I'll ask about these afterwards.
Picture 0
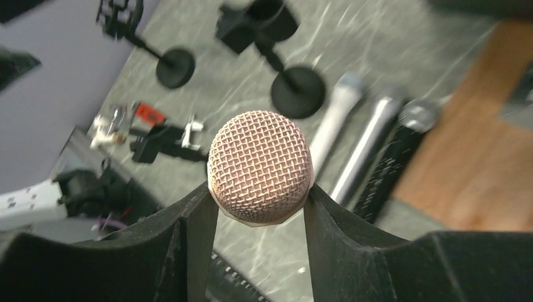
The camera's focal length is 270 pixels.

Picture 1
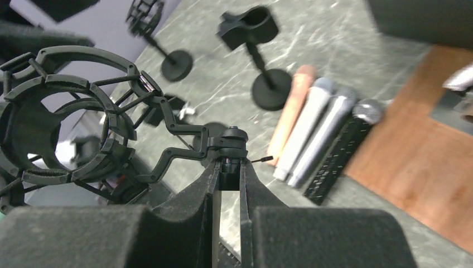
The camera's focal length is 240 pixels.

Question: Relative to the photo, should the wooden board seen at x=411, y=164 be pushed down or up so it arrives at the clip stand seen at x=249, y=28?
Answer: up

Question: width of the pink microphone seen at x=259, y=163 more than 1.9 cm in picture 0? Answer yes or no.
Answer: yes

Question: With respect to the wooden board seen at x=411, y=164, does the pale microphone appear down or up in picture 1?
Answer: up

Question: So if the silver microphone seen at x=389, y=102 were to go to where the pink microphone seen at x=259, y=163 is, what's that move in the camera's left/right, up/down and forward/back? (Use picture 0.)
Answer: left 18.9 cm / down 8.0 cm / back 30.9 cm

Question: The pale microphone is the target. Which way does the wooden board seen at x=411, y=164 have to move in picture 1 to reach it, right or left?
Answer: left

